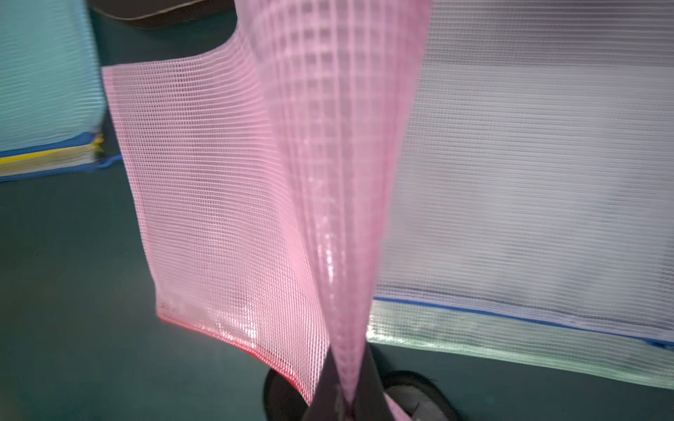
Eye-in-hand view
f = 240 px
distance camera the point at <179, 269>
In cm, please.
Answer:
25.5 centimeters or so.
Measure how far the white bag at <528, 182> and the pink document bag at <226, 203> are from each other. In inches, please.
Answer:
Close to 10.5 inches.
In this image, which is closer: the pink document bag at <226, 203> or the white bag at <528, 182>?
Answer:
It looks like the white bag is nearer.
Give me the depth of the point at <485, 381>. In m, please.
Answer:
That's 0.238 meters.
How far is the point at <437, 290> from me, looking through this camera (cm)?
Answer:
22.3 centimeters, roughly.
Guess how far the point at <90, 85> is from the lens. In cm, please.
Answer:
Somewhere near 22.4 centimeters.
